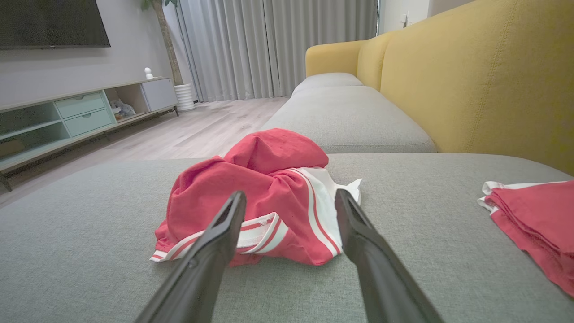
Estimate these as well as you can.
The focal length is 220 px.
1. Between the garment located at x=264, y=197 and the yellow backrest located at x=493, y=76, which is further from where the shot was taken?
The yellow backrest.
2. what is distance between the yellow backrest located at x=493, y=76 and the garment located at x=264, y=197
578 mm.
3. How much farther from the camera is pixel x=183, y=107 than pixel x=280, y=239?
2989 mm.
